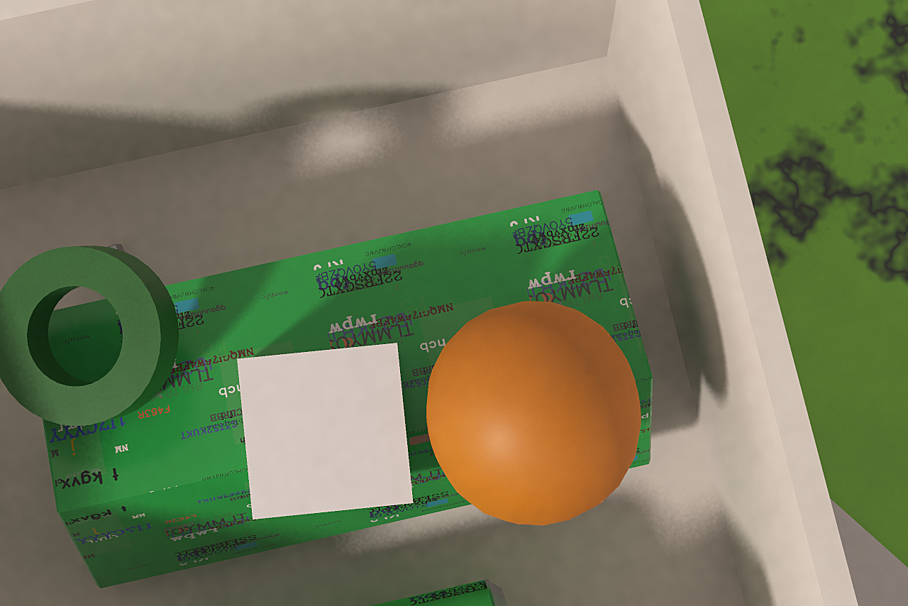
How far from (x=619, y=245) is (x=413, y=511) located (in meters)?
0.13

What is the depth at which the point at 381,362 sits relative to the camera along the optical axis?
2.529 ft

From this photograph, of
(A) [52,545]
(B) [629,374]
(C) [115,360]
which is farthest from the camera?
(A) [52,545]

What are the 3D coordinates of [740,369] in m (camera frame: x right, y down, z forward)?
(0.089, 0.021, 0.775)

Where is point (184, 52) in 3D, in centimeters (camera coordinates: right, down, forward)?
(-8.8, -8.2, 82.0)

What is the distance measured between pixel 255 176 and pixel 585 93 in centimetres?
12.6

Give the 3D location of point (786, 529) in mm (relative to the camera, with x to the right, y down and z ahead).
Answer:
(100, 68, 754)

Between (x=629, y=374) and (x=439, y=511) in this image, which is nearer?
(x=629, y=374)

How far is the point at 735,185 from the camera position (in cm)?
74.4

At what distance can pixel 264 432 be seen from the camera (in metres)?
0.77

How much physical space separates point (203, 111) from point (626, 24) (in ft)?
0.50

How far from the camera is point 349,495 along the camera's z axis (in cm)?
76.9

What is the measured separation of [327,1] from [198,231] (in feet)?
0.46

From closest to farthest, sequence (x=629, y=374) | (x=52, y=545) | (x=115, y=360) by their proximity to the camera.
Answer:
(x=629, y=374) < (x=115, y=360) < (x=52, y=545)

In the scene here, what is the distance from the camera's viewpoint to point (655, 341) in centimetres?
90.4

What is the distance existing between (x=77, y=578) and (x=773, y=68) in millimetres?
316

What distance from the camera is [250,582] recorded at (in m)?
0.89

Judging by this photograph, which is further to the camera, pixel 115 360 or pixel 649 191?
pixel 649 191

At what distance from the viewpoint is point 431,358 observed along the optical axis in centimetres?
81.8

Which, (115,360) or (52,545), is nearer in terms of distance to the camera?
(115,360)

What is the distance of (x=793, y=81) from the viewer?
3.051ft

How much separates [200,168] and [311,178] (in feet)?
0.13

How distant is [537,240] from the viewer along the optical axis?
2.740ft
